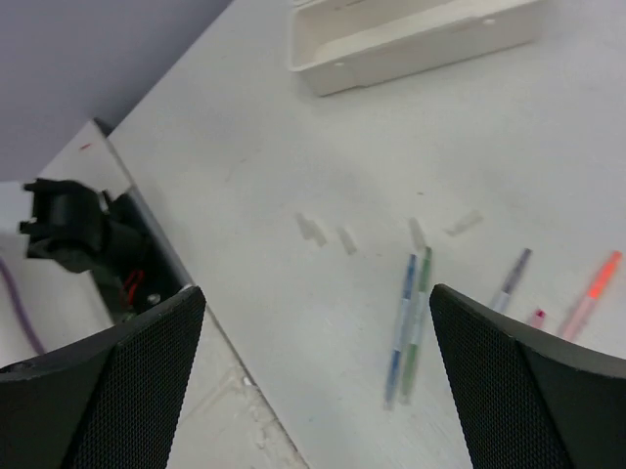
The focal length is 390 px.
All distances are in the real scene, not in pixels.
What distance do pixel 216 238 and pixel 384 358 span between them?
251 millimetres

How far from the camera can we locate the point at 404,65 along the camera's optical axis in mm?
425

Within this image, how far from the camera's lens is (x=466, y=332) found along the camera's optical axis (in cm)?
11.4

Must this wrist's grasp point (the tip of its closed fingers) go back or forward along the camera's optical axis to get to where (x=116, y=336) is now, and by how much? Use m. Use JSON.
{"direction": "back", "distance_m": 0.054}

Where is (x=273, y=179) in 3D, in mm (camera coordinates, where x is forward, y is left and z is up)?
(473, 58, 75)

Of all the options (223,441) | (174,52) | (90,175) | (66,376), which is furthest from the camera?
(174,52)

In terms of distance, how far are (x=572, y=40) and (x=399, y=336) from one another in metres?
0.340

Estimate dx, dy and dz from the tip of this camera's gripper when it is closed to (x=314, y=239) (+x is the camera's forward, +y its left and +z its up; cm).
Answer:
(27.6, 0.5, 1.9)

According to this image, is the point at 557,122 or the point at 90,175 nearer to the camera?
the point at 557,122

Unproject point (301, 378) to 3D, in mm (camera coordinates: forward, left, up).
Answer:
(384, 19, -138)

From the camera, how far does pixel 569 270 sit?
32.2 cm

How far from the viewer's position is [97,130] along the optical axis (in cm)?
63.6

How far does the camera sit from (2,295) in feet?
1.996

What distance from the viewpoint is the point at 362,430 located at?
34.7 cm

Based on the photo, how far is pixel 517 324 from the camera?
0.102 m

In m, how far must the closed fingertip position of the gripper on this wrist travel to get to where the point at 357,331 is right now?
0.241

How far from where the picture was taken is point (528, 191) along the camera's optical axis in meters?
0.353

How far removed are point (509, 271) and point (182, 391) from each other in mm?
303

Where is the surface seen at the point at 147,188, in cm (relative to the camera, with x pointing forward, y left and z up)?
(56.0, 25.4, 7.7)

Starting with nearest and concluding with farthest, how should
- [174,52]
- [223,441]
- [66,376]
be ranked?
[66,376]
[223,441]
[174,52]

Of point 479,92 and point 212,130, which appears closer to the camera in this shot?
point 479,92

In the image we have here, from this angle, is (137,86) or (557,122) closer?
(557,122)

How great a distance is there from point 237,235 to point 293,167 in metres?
0.108

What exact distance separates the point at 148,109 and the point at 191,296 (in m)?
0.578

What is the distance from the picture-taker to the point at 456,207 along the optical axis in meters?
0.375

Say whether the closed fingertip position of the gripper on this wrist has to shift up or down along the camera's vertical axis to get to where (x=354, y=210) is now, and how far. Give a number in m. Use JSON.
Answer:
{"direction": "up", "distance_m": 0.050}

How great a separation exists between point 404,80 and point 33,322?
614mm
